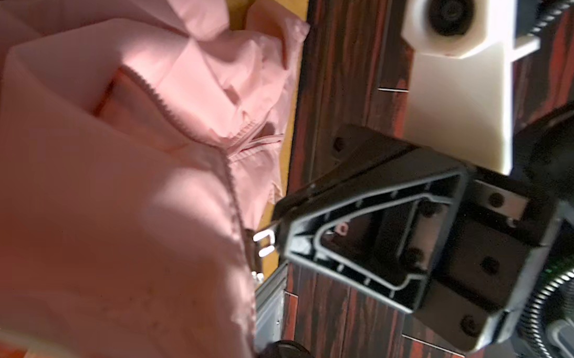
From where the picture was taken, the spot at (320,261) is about 5.4 in away.
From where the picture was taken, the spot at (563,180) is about 8.0 in away.
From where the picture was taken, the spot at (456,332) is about 6.2 in away.
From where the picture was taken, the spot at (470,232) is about 6.4 in away.
